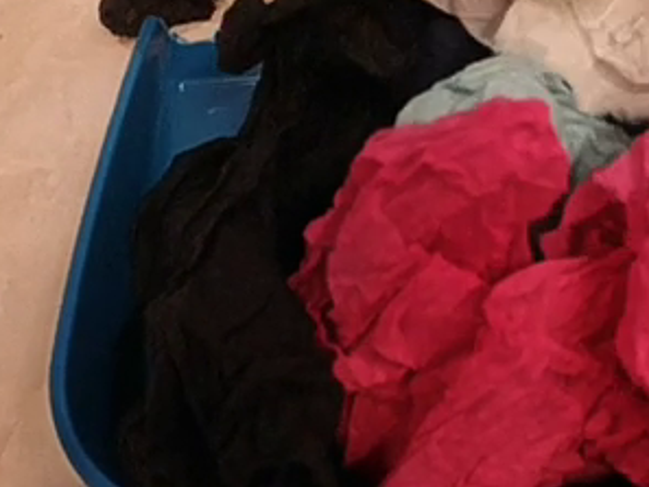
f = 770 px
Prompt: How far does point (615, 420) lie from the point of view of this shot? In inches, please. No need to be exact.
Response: 3 inches.

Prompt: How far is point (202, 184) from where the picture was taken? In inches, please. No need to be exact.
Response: 5 inches.

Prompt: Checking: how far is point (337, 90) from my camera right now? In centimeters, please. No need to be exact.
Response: 12 centimeters.

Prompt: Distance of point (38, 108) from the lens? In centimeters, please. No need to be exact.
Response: 17 centimeters.

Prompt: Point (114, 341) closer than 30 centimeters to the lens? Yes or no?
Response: Yes.

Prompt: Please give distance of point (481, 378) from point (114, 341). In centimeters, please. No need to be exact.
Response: 6 centimeters.

